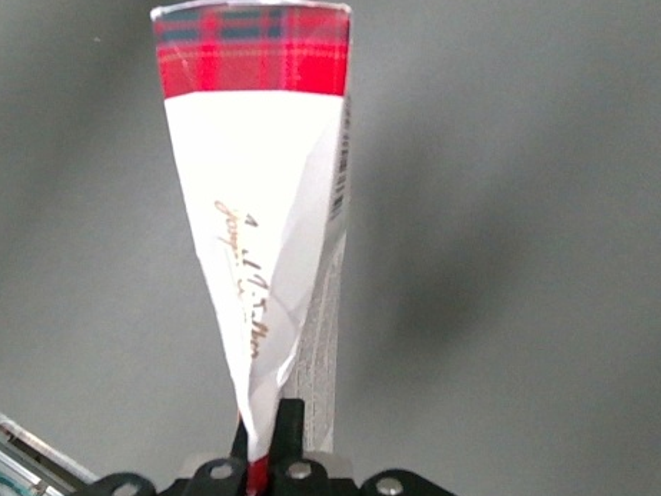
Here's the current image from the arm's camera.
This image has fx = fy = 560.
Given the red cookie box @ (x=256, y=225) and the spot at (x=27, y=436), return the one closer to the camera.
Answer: The red cookie box @ (x=256, y=225).
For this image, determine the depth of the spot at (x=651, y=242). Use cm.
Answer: 44.7 centimeters.
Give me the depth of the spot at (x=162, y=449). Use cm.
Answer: 49.1 centimeters.
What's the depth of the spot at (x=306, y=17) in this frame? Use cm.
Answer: 11.5 centimeters.
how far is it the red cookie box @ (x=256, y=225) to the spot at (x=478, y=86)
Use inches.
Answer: 14.1 inches.
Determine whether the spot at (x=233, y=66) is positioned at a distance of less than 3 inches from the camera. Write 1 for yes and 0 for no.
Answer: 0
